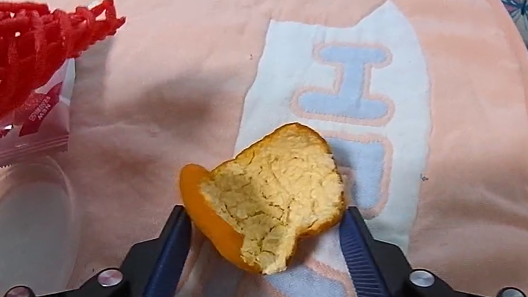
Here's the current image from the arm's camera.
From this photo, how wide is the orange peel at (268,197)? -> 5.4 cm
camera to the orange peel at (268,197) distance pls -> 11.5 cm
